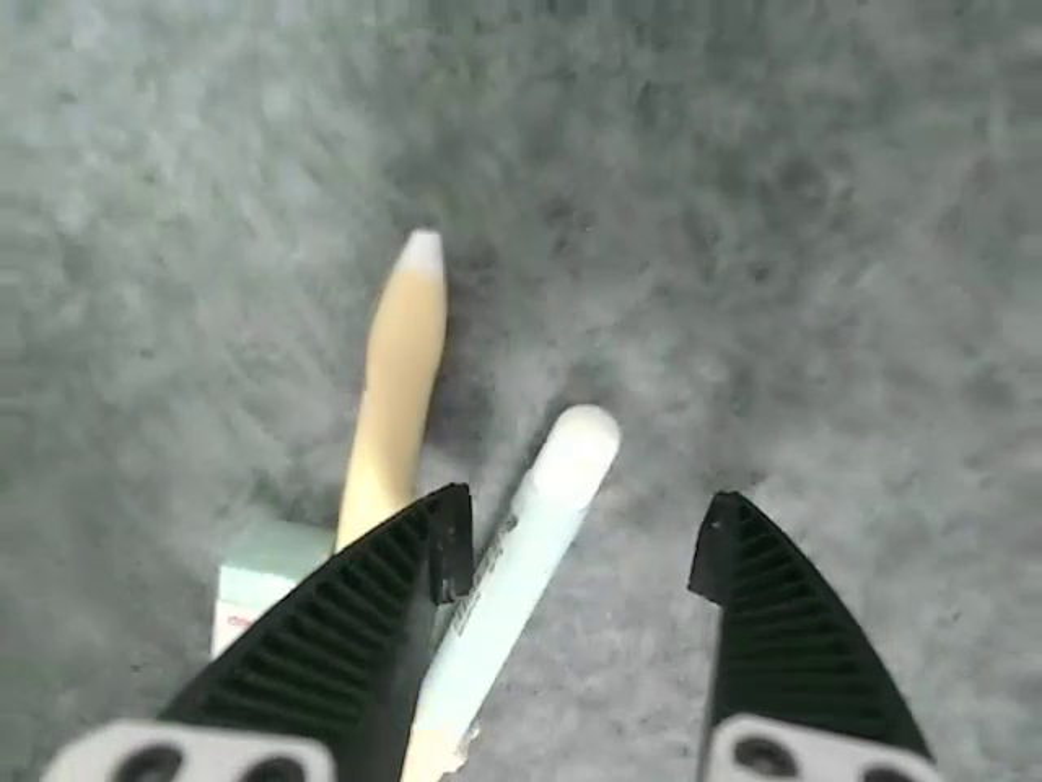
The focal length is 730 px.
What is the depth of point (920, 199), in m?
0.11
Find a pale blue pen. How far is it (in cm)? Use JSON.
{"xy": [523, 540], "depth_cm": 12.4}
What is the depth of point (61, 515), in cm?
13.6
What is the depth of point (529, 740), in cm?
15.3
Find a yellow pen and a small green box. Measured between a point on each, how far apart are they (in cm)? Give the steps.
Yellow pen: at (393, 393), depth ≈ 11.6 cm
Small green box: at (262, 587), depth ≈ 12.4 cm
Difference across the image ≈ 4.0 cm
Depth difference = 12.4 − 11.6 = 0.8 cm
Distance = √(difference across the image² + depth difference²) = √(4.0² + 0.8²) = 4.1 cm
